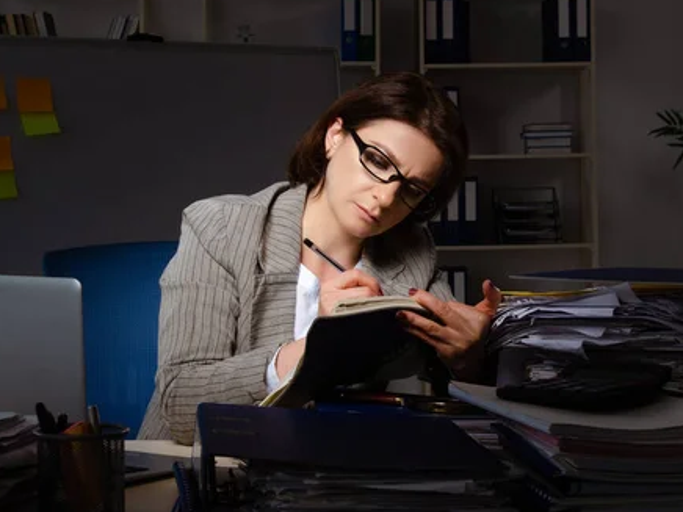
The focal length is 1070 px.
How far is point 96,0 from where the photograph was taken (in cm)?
475

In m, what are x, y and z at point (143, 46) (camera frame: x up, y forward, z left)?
(0.56, 2.87, 0.53)

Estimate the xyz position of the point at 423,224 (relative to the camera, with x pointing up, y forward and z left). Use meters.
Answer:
(0.06, 2.13, -0.16)

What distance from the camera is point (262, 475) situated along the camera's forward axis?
80 cm

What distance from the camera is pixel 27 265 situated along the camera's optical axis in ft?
9.33

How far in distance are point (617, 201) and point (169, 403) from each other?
370 centimetres

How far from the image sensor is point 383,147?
1.78 m

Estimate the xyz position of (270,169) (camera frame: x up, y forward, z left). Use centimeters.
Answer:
(23, 290, 19)

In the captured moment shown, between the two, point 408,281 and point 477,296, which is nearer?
point 408,281

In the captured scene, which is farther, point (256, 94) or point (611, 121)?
point (611, 121)

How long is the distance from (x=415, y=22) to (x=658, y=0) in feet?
3.71

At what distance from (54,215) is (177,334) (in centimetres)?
127

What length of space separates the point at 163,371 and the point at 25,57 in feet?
4.57

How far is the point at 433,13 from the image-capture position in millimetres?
4557

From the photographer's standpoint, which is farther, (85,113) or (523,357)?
(85,113)

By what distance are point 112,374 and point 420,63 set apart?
287 cm

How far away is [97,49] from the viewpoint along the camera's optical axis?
9.39 ft

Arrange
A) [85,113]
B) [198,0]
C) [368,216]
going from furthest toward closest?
[198,0] → [85,113] → [368,216]

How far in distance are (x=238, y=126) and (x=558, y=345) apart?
1945mm

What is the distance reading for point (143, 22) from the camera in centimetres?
459

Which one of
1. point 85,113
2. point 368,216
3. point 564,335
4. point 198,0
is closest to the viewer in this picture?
point 564,335

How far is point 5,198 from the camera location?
2820mm

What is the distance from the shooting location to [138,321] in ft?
6.51
